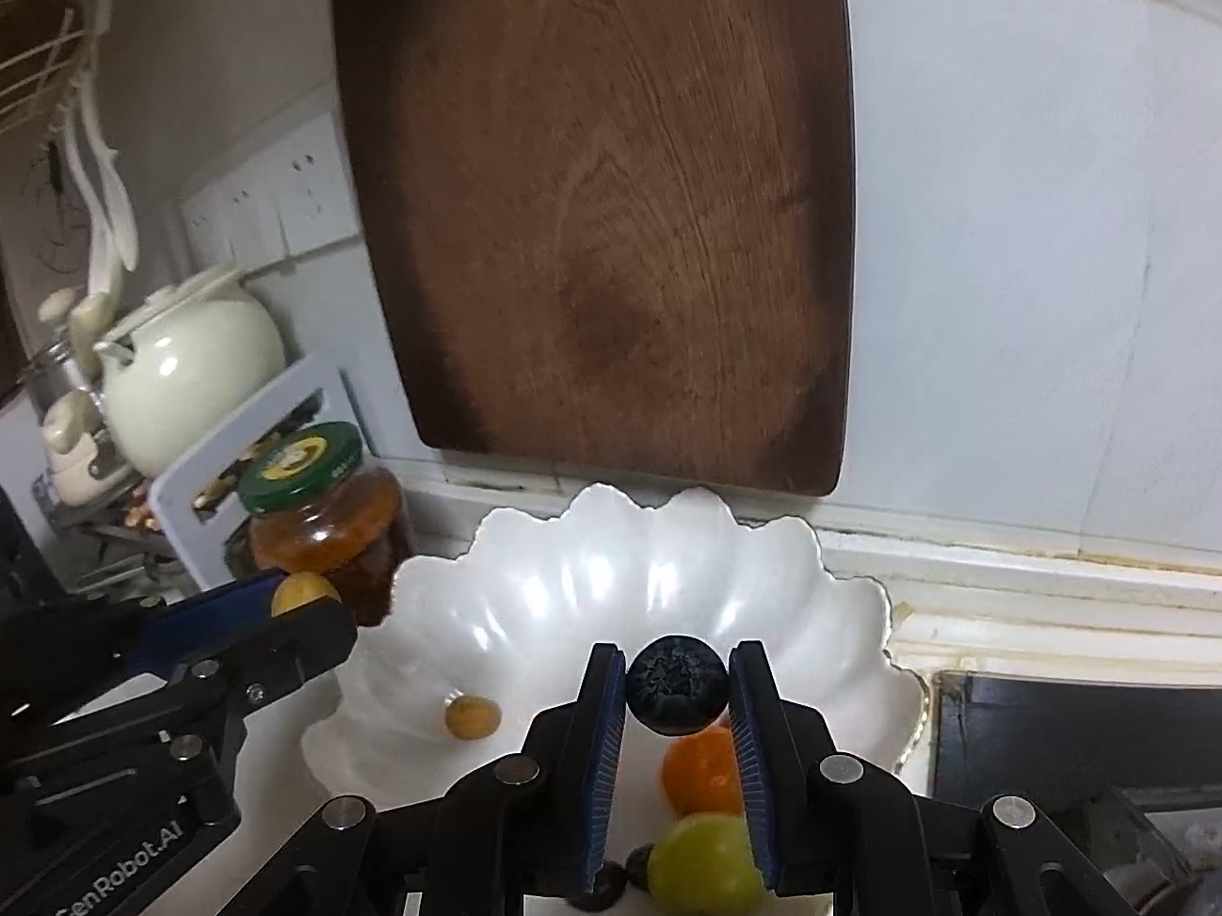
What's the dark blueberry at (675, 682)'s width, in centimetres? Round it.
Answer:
About 2 centimetres.
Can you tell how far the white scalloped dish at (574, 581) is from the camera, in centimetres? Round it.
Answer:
About 34 centimetres.
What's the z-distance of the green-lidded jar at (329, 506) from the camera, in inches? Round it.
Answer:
About 11 inches.
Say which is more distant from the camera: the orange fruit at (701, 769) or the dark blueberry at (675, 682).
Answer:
The orange fruit.
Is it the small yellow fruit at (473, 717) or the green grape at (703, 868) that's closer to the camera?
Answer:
The green grape.
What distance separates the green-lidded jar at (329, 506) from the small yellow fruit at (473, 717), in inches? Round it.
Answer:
About 5 inches.
